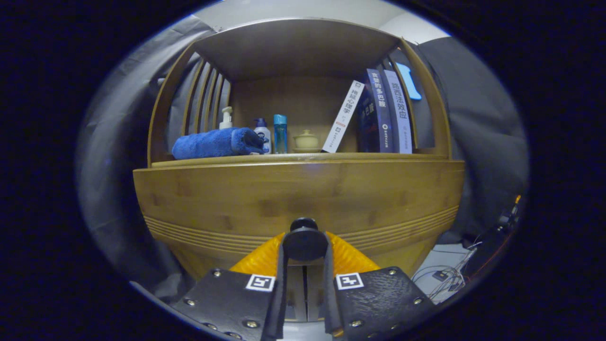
Could you estimate how far point [342, 185] is from the camera?
=> 0.171 m.
I need to know: is the rolled blue towel near [215, 143] over 0.1 m from the camera? Return a boolean.
=> True
Could you estimate how far the small lidded pot near [306, 140] is from the camera?
=> 0.414 m.
